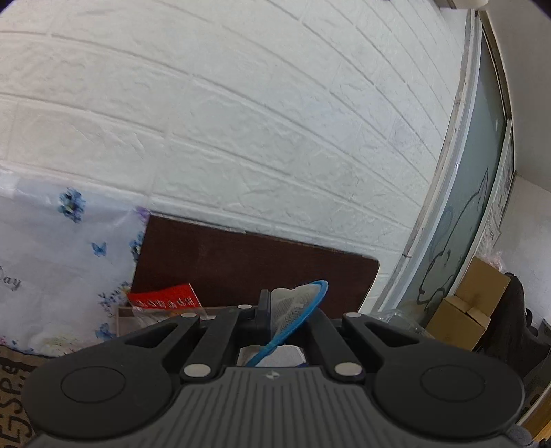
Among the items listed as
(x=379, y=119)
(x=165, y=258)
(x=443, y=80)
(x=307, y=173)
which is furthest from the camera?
(x=443, y=80)

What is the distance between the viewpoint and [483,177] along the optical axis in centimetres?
92.0

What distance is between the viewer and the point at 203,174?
0.987 feet

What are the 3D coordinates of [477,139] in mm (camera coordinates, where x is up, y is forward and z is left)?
(384, 740, -847)

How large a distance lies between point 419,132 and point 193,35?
0.53 m

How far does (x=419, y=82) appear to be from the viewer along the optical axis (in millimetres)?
447

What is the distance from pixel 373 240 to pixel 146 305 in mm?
495

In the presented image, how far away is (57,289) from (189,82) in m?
0.29

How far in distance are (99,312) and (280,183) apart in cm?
30.4

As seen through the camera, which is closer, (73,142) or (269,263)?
(73,142)

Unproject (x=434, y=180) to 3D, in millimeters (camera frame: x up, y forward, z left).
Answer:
(154, 625, -475)

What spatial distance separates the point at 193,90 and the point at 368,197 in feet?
1.25

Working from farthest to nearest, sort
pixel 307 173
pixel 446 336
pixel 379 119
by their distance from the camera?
pixel 446 336
pixel 379 119
pixel 307 173

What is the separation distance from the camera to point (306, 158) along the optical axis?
37.2 centimetres

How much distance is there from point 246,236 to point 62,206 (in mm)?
226

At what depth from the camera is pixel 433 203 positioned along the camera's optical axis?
636 millimetres

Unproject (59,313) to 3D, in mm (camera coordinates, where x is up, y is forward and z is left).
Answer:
(-100, 225, 264)

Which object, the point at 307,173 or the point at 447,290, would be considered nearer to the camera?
the point at 307,173

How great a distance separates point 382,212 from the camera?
1.759 ft

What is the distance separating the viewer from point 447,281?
1.11 metres

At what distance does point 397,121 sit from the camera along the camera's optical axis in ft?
1.48

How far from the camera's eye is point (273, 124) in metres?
0.32

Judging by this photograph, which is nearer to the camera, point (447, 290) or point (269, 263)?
point (269, 263)
